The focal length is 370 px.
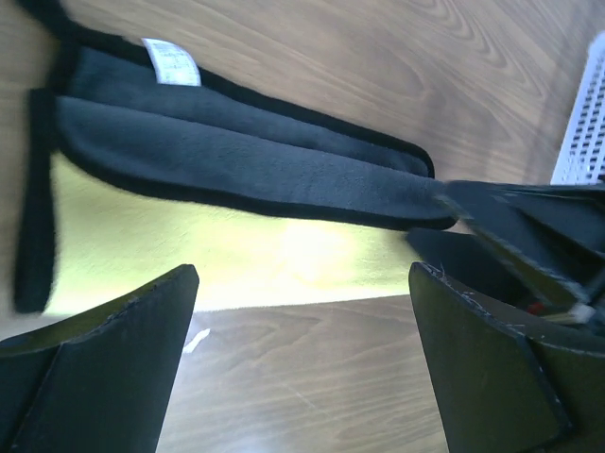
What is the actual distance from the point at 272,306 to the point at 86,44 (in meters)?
0.181

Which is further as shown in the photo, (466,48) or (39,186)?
(466,48)

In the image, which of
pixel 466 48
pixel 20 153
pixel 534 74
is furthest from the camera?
pixel 534 74

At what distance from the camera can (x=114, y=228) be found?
7.47 inches

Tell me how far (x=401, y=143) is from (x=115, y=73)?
0.690ft

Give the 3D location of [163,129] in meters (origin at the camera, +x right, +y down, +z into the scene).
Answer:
(-0.075, -0.049, 0.196)

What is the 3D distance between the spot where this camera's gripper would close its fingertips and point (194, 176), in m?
0.095

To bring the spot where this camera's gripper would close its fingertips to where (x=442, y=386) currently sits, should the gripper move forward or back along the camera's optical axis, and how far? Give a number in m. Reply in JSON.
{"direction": "back", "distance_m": 0.035}

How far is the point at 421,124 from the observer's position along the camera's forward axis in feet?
1.036

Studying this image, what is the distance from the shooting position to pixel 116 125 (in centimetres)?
18.4

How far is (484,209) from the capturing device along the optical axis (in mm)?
185

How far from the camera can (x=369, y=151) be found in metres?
0.283

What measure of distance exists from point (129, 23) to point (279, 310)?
19.0cm

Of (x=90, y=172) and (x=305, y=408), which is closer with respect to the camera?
(x=90, y=172)

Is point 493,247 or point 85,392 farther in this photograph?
point 493,247

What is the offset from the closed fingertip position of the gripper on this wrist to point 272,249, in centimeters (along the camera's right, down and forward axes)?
(-1.9, 0.0, 9.3)

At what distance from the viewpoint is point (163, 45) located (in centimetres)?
18.9

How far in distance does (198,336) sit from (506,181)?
1.193 ft

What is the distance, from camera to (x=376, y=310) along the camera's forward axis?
12.58 inches

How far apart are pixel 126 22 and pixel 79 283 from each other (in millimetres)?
131

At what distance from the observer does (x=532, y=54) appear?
0.406 meters

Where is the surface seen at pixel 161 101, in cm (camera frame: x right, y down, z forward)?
(-7.5, -6.3, 19.4)

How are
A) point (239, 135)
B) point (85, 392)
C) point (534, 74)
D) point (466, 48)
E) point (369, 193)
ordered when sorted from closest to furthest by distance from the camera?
point (85, 392), point (239, 135), point (369, 193), point (466, 48), point (534, 74)

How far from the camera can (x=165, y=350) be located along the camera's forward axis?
0.386ft

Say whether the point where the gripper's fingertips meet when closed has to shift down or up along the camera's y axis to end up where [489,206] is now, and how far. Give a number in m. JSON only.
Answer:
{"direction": "up", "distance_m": 0.026}

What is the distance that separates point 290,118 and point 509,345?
195 mm

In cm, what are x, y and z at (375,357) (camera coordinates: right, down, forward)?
(6.4, 12.1, 32.8)
